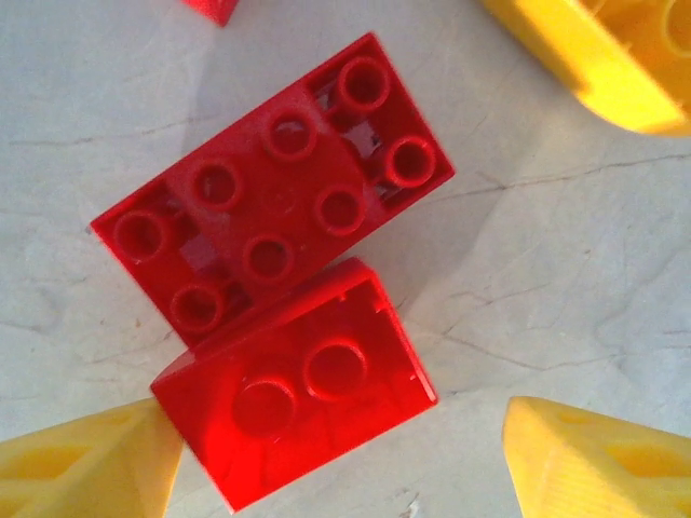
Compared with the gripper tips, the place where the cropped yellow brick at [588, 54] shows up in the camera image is higher.
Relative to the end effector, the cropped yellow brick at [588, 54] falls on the right.
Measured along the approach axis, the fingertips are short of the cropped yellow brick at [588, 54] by 25 mm.
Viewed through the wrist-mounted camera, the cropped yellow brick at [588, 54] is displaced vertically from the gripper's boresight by 73 mm up.
